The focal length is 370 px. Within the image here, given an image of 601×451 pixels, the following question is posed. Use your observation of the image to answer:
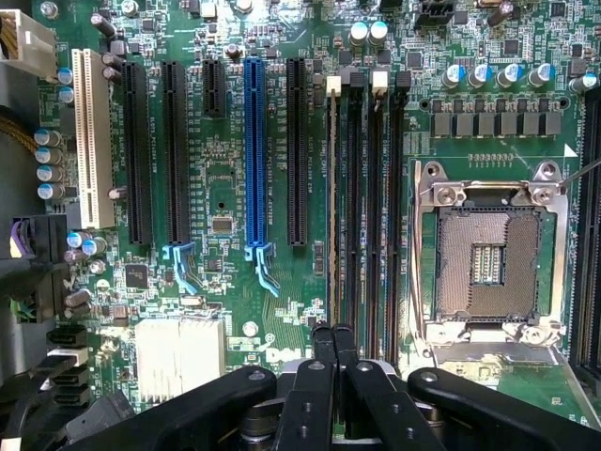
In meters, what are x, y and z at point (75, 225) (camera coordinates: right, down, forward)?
(-0.117, -0.002, 0.192)

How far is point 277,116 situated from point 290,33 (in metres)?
0.041

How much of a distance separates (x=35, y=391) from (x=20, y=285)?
6.9cm

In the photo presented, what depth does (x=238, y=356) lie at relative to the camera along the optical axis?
0.198m

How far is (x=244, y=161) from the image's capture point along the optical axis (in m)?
0.188

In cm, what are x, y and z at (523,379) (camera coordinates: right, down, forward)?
(11.6, 7.8, 19.0)

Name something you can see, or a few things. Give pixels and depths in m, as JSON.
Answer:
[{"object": "ram", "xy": [331, 208], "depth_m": 0.186}]

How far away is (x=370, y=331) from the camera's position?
0.622ft

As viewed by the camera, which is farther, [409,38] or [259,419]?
[409,38]

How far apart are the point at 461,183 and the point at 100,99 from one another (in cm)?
18.1

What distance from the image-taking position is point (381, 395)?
0.092 meters

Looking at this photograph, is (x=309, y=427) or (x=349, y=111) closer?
(x=309, y=427)

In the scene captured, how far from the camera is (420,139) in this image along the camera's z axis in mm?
182

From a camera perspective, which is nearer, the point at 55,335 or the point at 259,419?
the point at 259,419

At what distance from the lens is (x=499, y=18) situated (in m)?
0.169

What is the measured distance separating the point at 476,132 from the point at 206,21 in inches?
5.68

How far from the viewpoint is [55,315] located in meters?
0.189

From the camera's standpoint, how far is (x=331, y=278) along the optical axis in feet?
0.621
